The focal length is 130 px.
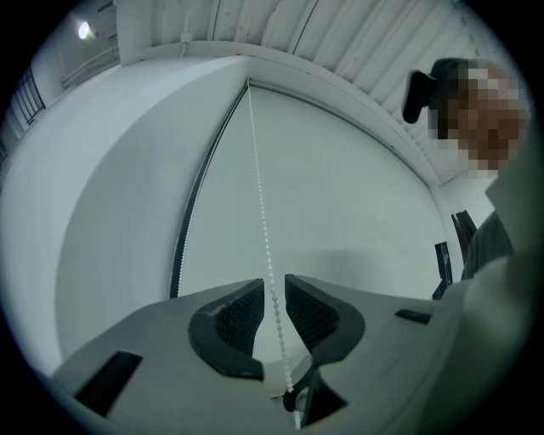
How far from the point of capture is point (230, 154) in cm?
35.3

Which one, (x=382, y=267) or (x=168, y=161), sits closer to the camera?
(x=168, y=161)

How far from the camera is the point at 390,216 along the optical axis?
1.599 ft

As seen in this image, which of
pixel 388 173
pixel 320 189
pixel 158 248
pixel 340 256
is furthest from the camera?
pixel 388 173

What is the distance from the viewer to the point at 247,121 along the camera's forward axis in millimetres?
453

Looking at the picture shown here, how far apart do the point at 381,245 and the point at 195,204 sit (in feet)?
1.982

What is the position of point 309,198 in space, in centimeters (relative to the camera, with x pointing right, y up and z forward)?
(11.0, 5.3, 36.5)

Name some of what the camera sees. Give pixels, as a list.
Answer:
- bead chain (263, 213)

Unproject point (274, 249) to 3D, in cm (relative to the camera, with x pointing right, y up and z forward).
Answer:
(0.4, -7.3, 27.5)

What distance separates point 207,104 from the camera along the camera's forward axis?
266 mm

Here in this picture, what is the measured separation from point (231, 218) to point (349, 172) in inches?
20.82

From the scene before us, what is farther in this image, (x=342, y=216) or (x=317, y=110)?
(x=317, y=110)

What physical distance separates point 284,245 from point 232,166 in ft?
0.832

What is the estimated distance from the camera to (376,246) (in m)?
0.374

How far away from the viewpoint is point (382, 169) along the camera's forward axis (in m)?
0.679

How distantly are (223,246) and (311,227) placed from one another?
220 mm

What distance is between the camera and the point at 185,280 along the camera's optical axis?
7.84 inches

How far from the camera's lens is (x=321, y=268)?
287 millimetres
